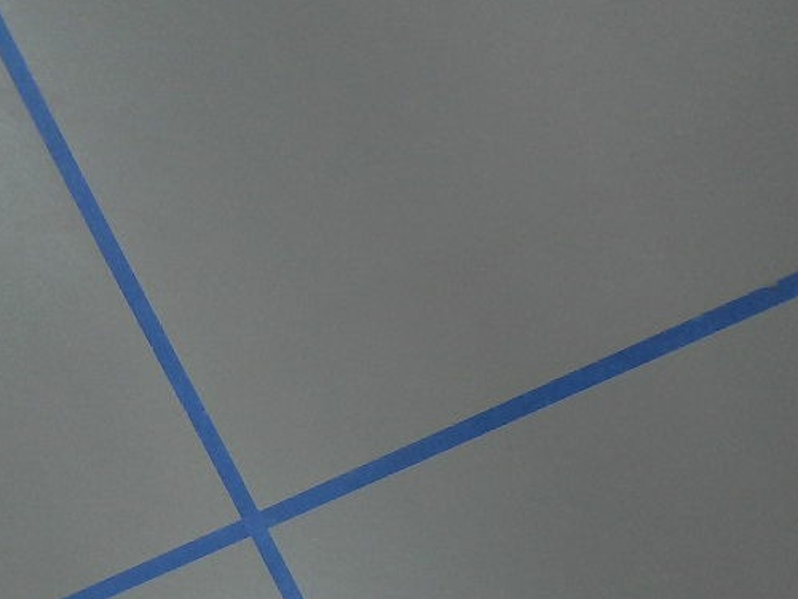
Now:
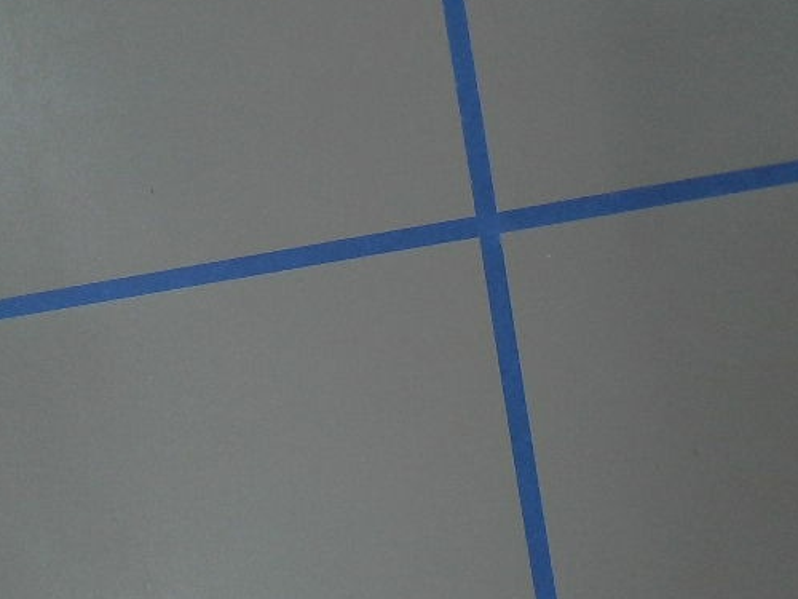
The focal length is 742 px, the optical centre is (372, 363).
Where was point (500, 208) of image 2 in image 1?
[261, 506]
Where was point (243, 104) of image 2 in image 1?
[17, 473]
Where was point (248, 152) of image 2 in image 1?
[35, 512]
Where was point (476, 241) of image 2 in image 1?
[249, 540]
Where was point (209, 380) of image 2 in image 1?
out of view
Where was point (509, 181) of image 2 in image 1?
[260, 481]
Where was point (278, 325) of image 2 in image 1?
out of view
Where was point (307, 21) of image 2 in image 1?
[43, 389]
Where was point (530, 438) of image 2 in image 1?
out of view
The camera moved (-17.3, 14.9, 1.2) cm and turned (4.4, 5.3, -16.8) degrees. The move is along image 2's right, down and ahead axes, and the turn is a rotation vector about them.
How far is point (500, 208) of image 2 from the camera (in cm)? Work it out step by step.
Match in image 1: (261, 506)
Lens distortion: small
Without the rotation = (261, 506) rotated by (-4.4, -5.3, 16.8) degrees = (141, 519)
Disparity in x = 141 - 500 = -359 px
Pixels from centre = 141 - 372 = -231 px
Depth = (focal length · move right - pixels from centre · move ahead) / disparity = (742 · (-17.3) - (-231) · 1.2) / (-359) = (-12836.6 - (-277.2)) / (-359) = -12559.4 / (-359) = 35.0 cm
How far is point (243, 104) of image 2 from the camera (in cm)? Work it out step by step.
Match in image 1: (17, 473)
Lens distortion: small
Without the rotation = (17, 473) rotated by (-4.4, -5.3, 16.8) degrees = (-101, 413)
Disparity in x = -101 - 243 = -344 px
Pixels from centre = -101 - 372 = -473 px
Depth = (focal length · move right - pixels from centre · move ahead) / disparity = (742 · (-17.3) - (-473) · 1.2) / (-344) = (-12836.6 - (-567.6)) / (-344) = -12269 / (-344) = 35.7 cm
